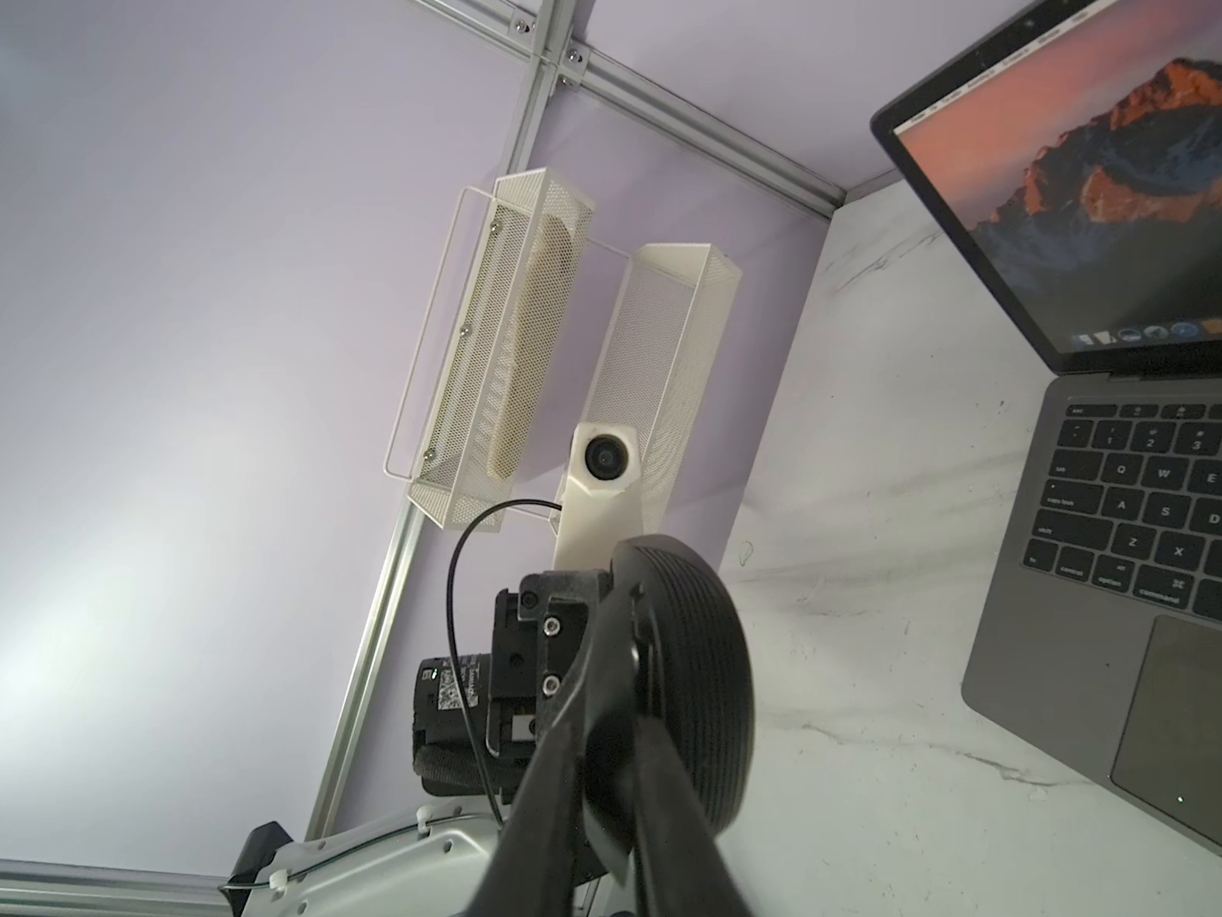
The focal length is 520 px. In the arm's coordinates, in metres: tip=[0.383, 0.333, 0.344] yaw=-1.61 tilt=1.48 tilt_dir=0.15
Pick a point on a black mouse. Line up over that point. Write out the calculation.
Black mouse: pixel (705, 643)
Going straight down, the gripper lands at: (735, 783)
Gap right in the image ≈ 0.012 m (as if seen from straight overhead; perspective puts the point's pixel left of the landing spot)
Gap up in the image ≈ 0.018 m
Image right, in the arm's axes = (cos(yaw), sin(yaw)) = (cos(-1.61), sin(-1.61)) = (-0.039, -0.999)
Image up, in the arm's axes = (-sin(yaw), cos(yaw)) = (0.999, -0.039)
Move = gap right · image right + gap up · image up = 0.012 · (-0.039, -0.999) + 0.018 · (0.999, -0.039) = (0.018, -0.013) m
New position = tip + move = (0.383, 0.333) + (0.018, -0.013) = (0.401, 0.320) m
Length of the move = √(0.018² + (-0.013)²) = 0.022 m
Lined up before moving (within 0.02 m)? 0.022 ≥ 0.02, so no
